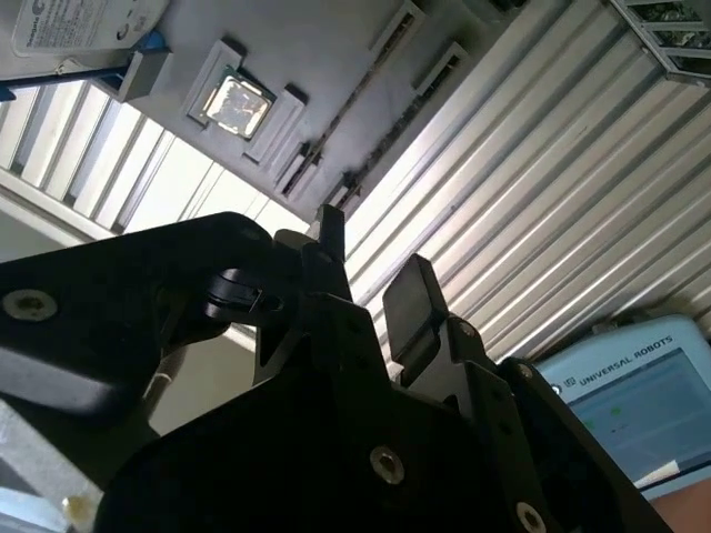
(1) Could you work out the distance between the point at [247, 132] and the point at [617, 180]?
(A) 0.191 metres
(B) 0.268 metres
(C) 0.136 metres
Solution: B
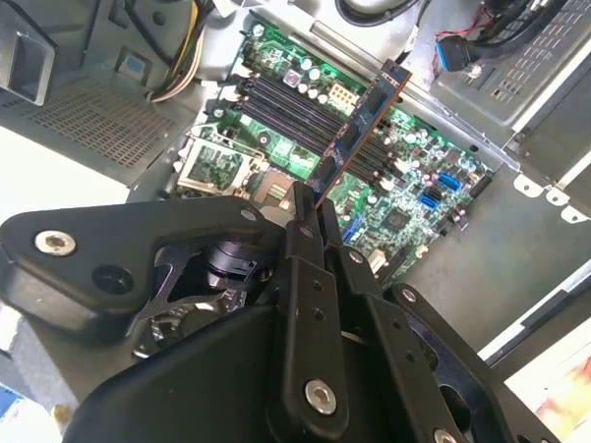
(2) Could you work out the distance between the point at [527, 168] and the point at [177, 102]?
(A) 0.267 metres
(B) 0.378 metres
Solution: A
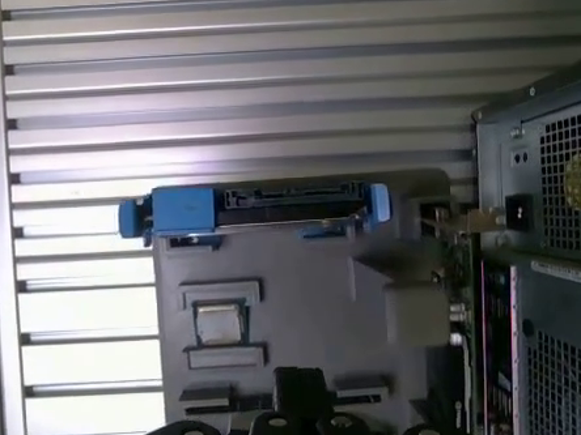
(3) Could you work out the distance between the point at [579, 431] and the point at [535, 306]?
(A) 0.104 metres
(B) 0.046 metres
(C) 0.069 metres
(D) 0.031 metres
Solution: C
